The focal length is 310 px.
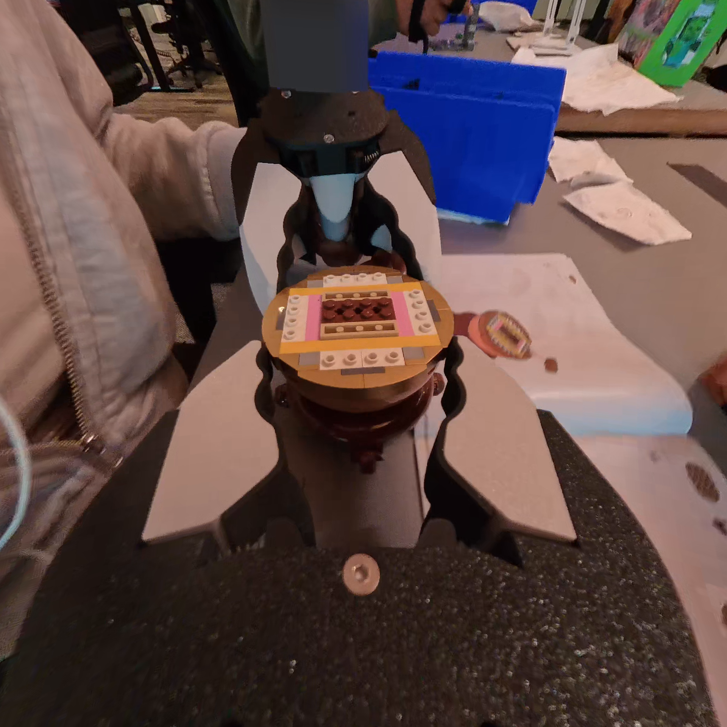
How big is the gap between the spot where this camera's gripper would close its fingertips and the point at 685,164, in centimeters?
62.7

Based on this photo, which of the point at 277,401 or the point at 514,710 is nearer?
the point at 514,710

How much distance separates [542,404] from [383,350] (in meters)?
0.14

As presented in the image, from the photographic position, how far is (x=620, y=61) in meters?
0.59

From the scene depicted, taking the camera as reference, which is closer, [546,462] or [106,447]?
[546,462]

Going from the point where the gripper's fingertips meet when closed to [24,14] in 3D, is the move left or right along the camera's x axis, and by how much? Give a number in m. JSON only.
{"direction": "left", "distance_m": 0.197}

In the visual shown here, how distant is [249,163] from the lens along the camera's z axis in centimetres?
16.6

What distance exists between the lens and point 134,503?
0.06 metres

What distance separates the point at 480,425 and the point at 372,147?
0.17 metres

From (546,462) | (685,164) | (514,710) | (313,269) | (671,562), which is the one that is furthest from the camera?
(685,164)

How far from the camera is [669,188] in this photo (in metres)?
0.40

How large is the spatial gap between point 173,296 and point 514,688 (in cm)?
46.5

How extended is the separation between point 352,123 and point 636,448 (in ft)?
0.85

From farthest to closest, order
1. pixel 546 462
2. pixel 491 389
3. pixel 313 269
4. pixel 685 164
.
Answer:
1. pixel 685 164
2. pixel 313 269
3. pixel 491 389
4. pixel 546 462

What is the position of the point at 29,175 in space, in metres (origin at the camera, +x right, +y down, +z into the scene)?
(-0.171, -0.096, 0.156)

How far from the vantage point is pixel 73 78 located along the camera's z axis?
22.3 centimetres

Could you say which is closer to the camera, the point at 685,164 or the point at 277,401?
the point at 277,401

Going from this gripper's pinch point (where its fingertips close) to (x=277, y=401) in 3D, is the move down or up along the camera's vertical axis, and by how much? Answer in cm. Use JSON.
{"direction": "down", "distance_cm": 3.4}

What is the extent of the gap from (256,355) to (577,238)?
0.38m

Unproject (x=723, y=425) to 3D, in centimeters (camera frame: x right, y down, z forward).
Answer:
(23.8, 4.1, 20.2)

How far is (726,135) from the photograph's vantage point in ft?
1.70

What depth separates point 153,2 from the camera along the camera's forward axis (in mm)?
2734

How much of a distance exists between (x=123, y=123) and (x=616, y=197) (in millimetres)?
525

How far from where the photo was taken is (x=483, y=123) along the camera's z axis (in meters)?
0.27

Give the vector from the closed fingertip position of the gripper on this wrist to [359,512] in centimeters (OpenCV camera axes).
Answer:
(-0.1, 9.3, 2.7)

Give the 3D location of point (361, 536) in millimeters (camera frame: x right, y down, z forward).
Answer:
(-1, 92, 163)

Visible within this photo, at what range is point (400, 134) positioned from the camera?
177mm
